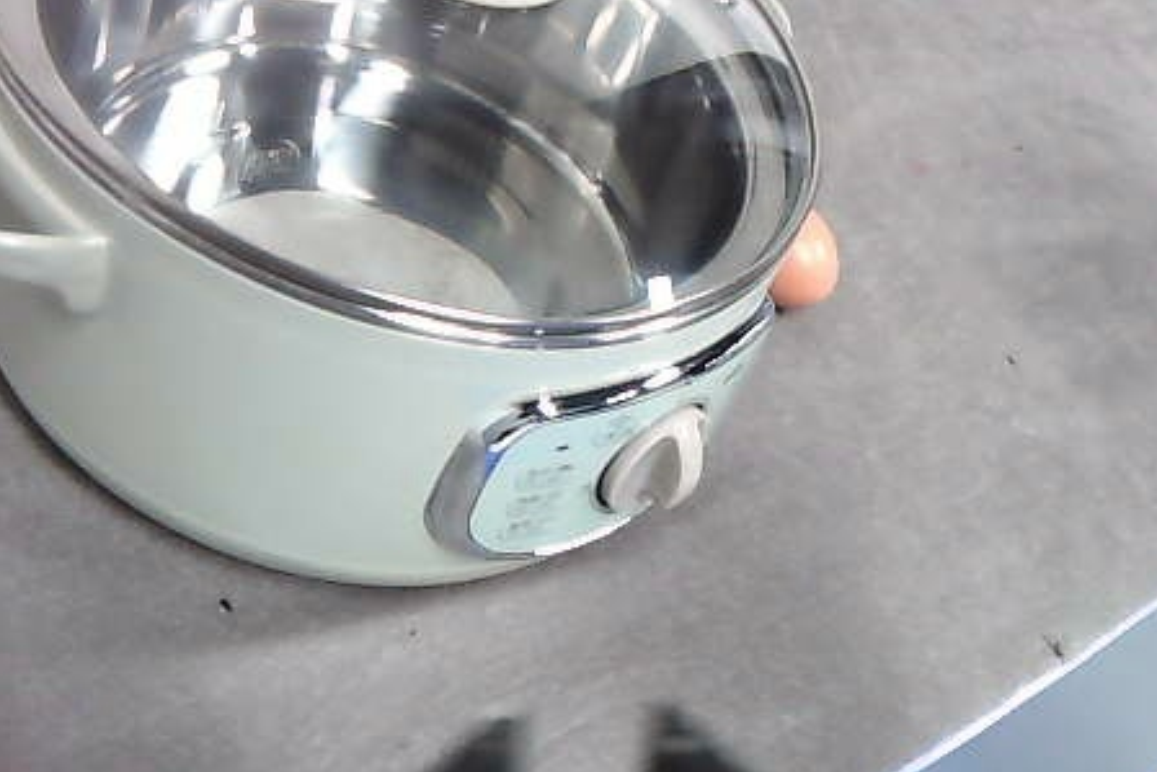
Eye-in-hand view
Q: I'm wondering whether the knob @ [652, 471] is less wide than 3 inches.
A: yes
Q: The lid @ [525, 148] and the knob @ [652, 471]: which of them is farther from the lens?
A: the lid
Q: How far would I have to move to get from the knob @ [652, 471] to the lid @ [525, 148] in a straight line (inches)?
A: 6.6 inches
